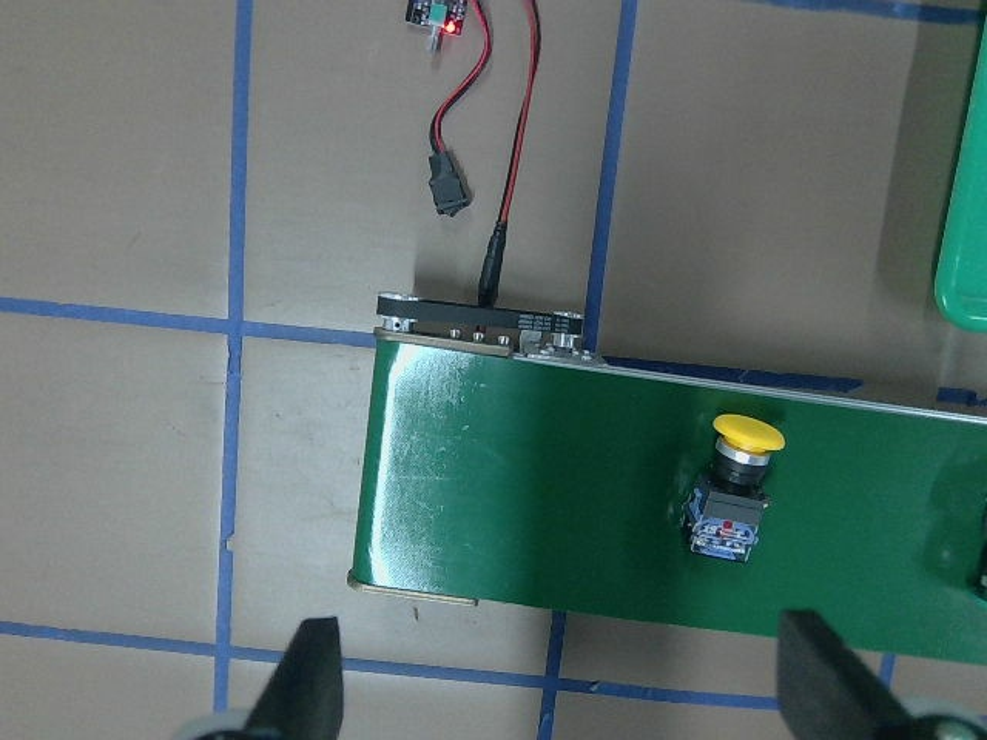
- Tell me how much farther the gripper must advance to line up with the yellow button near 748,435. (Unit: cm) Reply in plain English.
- Approximately 23.1 centimetres.
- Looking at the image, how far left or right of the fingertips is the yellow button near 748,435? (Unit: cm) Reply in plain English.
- Around 12.2 centimetres right.
